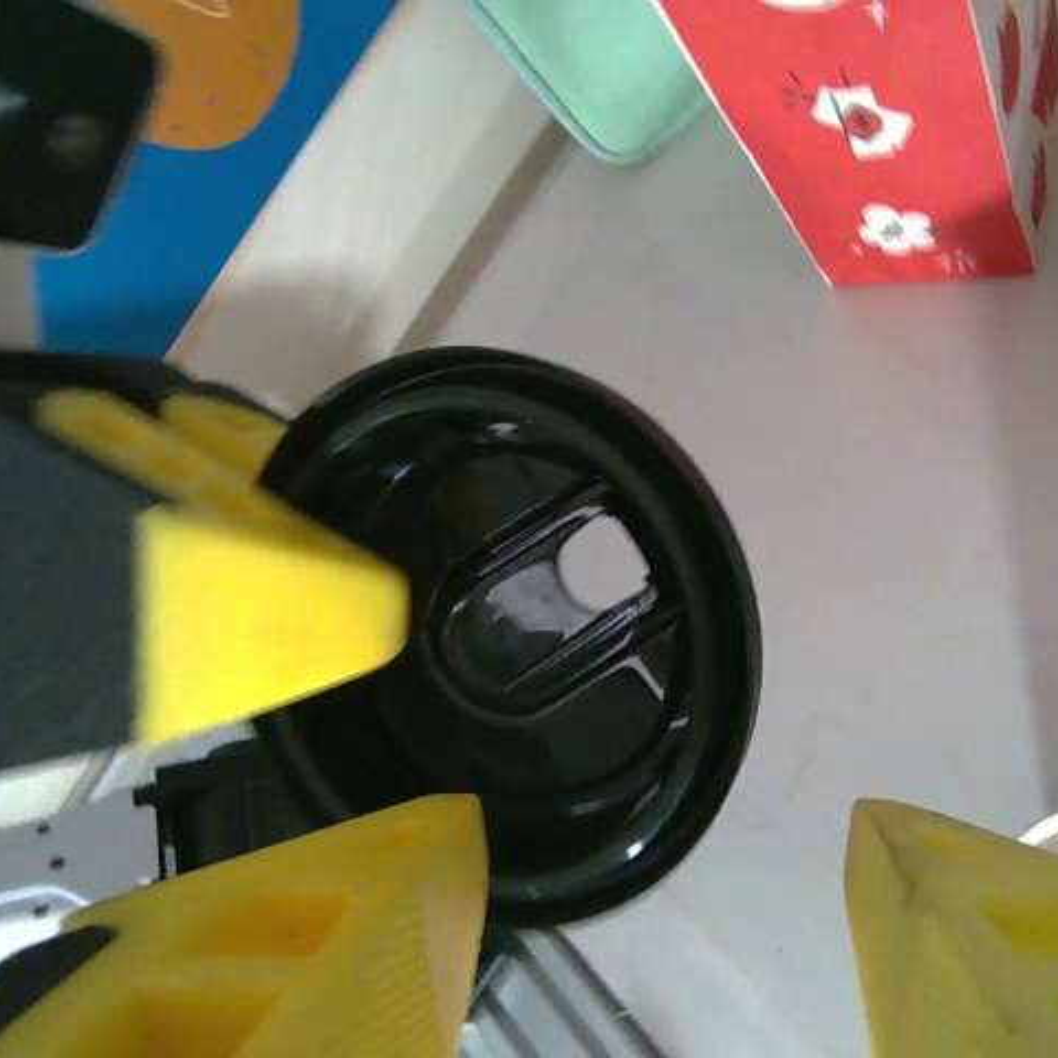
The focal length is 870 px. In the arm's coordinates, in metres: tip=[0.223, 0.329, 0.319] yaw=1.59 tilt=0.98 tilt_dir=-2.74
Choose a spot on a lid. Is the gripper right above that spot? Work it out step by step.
Lid: at (574, 682)
Spot straight below the gripper: (1040, 887)
Error right in the image ≈ -0.027 m
Error up in the image ≈ 0.025 m
Image right, in the arm's axes = (cos(yaw), sin(yaw)) = (cos(1.59), sin(1.59)) = (-0.019, 1.000)
Image up, in the arm's axes = (-sin(yaw), cos(yaw)) = (-1.000, -0.019)
Move = error right × image right + error up × image up = -0.027 × (-0.019, 1.000) + 0.025 × (-1.000, -0.019) = (-0.024, -0.027) m
Target = tip + move = (0.223, 0.329) + (-0.024, -0.027) = (0.199, 0.302) m
Length of the move = √((-0.024)² + (-0.027)²) = 0.036 m
Lined up (within 0.02 m)? 0.036 ≥ 0.02, so no
